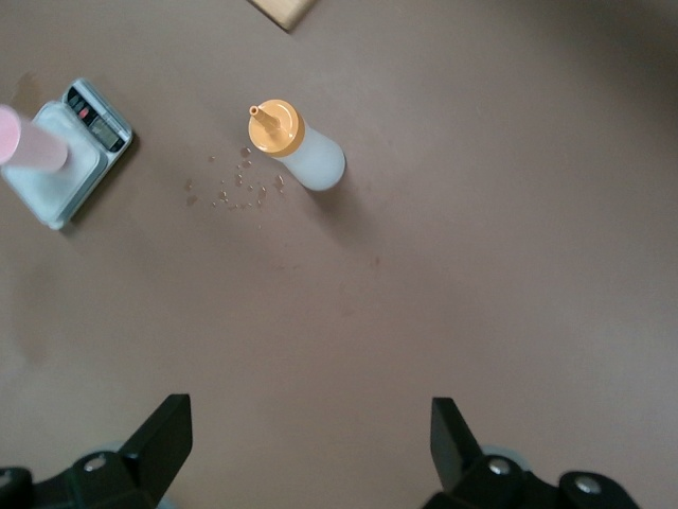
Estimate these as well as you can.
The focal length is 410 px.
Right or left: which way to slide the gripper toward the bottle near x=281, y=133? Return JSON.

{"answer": "left"}

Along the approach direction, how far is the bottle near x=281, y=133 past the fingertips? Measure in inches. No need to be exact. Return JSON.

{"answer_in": 10}

